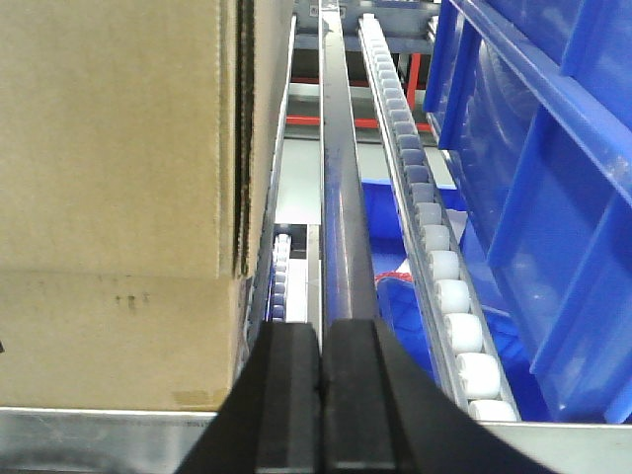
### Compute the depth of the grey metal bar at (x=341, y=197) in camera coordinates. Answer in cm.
44.6 cm

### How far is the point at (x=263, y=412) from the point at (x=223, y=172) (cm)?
10.0 cm

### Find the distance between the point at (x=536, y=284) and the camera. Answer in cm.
33.5 cm

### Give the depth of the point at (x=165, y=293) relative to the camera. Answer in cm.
20.6 cm

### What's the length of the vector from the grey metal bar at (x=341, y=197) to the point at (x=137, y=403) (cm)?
25.5 cm

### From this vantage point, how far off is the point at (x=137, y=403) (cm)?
24.5 cm

